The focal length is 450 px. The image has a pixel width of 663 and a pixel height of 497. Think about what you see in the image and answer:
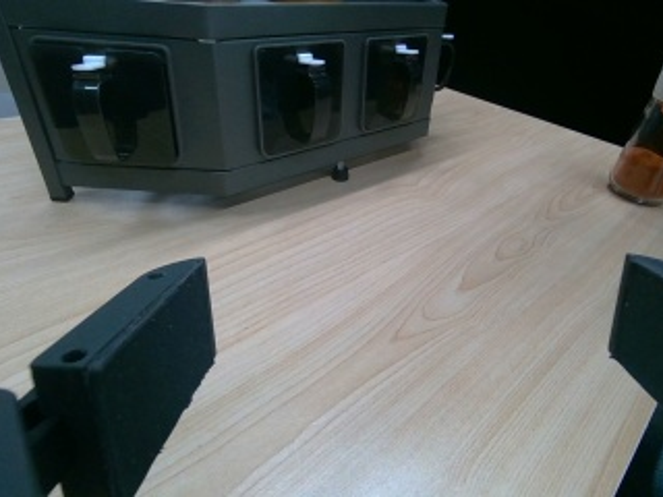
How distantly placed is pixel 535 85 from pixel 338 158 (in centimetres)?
80.4

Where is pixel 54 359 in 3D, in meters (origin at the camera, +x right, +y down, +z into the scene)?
(-0.038, 0.015, 0.064)

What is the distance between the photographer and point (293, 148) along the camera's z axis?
1.299 feet

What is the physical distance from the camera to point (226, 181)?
36.5 centimetres

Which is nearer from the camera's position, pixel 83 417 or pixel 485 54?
pixel 83 417

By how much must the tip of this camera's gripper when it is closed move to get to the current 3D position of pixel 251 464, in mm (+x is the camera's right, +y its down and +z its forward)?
(-53, 88, 88)

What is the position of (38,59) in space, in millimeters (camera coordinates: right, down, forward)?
(-193, -125, 311)

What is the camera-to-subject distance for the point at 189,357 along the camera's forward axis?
0.089 m

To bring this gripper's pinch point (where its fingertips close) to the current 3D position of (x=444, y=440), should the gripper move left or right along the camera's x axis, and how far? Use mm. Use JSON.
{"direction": "right", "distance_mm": 37}

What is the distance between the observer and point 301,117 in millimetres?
379

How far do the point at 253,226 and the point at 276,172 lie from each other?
0.188 feet

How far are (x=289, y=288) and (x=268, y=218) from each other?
96 millimetres

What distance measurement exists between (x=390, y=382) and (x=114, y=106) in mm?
254

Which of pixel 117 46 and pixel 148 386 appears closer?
pixel 148 386

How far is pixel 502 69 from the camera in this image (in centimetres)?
109.4

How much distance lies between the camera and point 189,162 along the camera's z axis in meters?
0.357

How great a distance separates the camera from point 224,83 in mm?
325

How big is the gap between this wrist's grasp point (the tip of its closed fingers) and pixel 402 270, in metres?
0.227

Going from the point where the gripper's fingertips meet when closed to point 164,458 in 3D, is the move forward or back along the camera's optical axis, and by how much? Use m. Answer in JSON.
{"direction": "forward", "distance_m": 0.089}

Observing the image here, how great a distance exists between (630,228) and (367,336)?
0.319 meters

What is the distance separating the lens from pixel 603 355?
26.9cm

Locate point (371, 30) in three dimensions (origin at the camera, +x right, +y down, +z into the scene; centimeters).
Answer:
(3.6, -19.4, 39.7)

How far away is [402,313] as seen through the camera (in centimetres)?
29.3

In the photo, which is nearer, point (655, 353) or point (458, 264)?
point (655, 353)

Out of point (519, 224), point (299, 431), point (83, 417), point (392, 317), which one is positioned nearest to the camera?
point (83, 417)

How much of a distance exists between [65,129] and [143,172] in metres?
0.059

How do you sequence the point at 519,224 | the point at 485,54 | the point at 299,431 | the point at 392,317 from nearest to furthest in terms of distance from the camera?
the point at 299,431 < the point at 392,317 < the point at 519,224 < the point at 485,54
